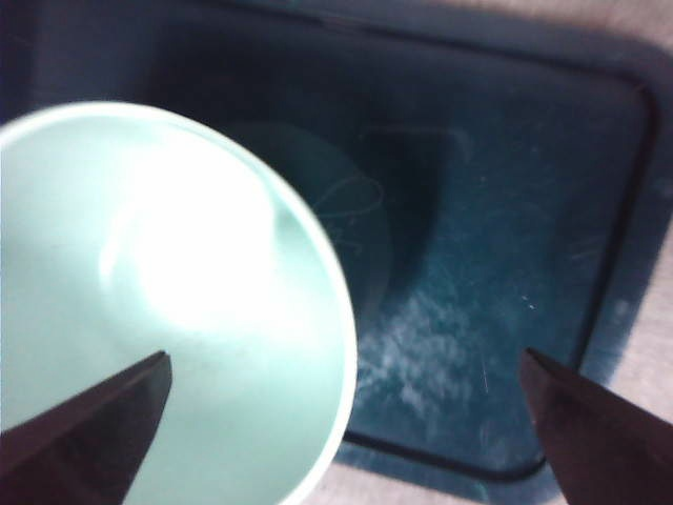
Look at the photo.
If I push the bowl at (159, 285) from its left side, will it move toward the centre or away from the centre of the photo? Return JSON.

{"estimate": "toward the centre"}

If the left and right halves of the photo were swapped, would the part of the bowl at (159, 285) end up in the left half? Return JSON.

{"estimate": "no"}

